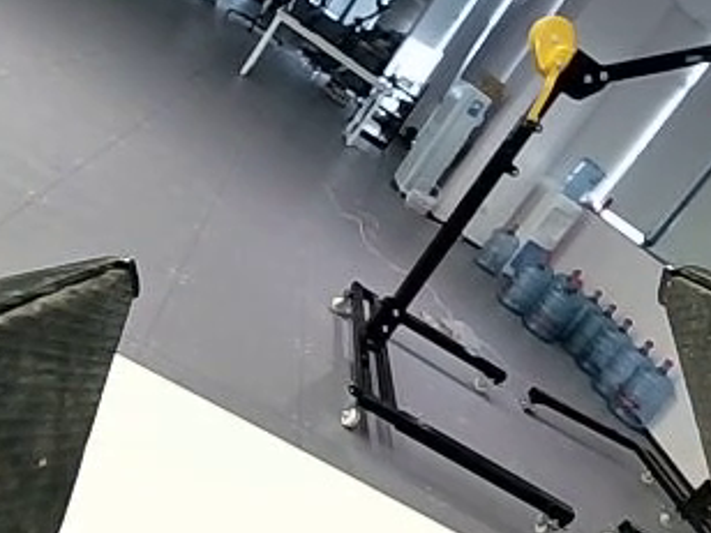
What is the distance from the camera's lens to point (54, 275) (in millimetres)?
85

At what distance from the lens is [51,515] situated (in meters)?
0.08

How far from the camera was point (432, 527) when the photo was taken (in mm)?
544

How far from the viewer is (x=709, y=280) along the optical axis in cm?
8.5

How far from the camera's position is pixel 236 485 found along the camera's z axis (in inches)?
17.95

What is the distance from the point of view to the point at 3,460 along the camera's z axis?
73mm

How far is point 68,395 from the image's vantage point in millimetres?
85
